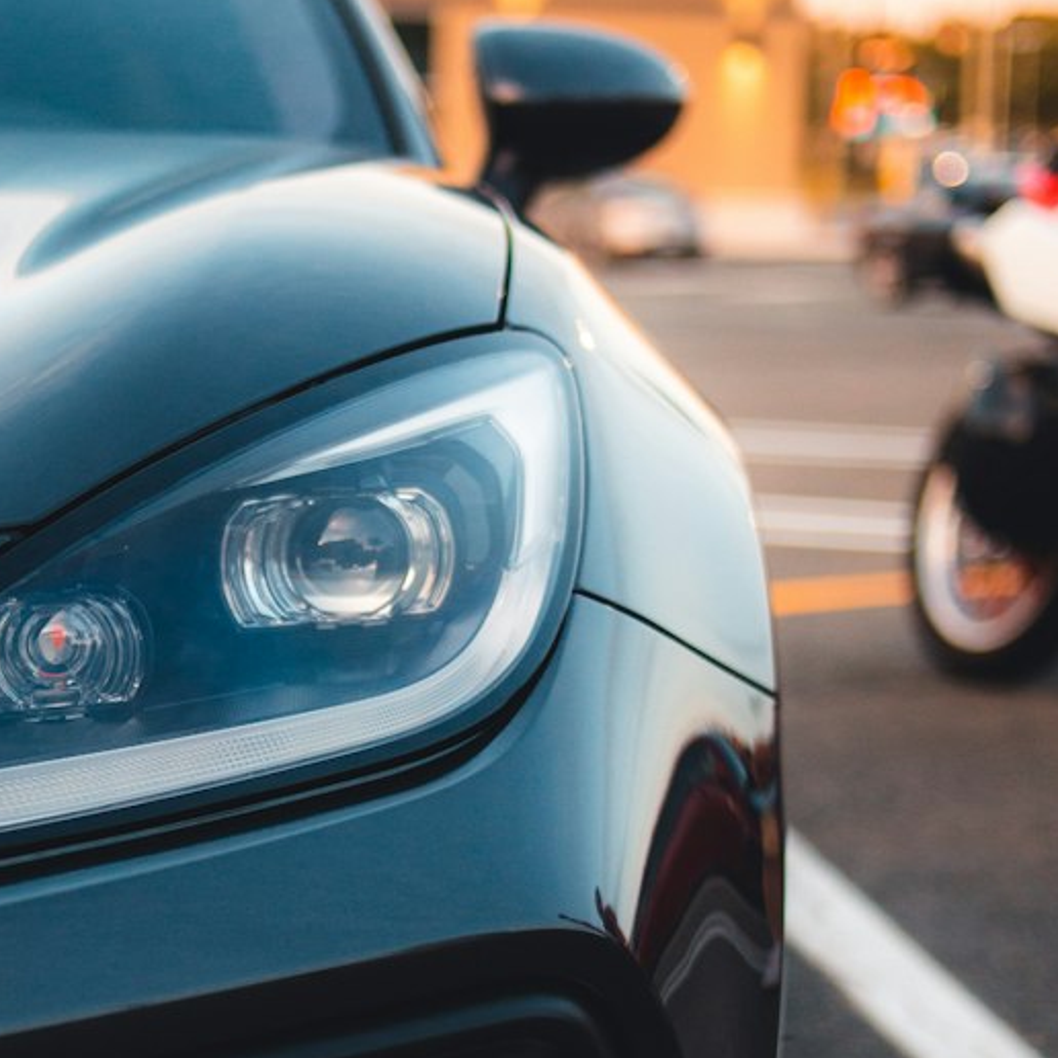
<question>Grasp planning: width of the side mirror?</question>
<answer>The side mirror: about 0.20 meters.</answer>
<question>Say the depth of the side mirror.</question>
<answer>Roughly 4.07 meters.</answer>
